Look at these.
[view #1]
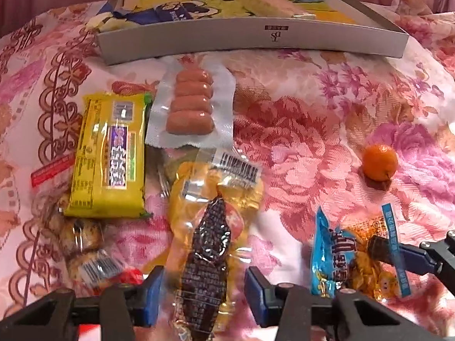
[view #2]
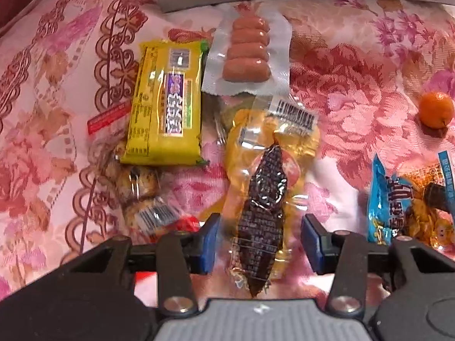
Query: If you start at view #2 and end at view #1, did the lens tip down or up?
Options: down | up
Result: up
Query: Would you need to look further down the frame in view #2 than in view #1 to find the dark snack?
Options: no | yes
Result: no
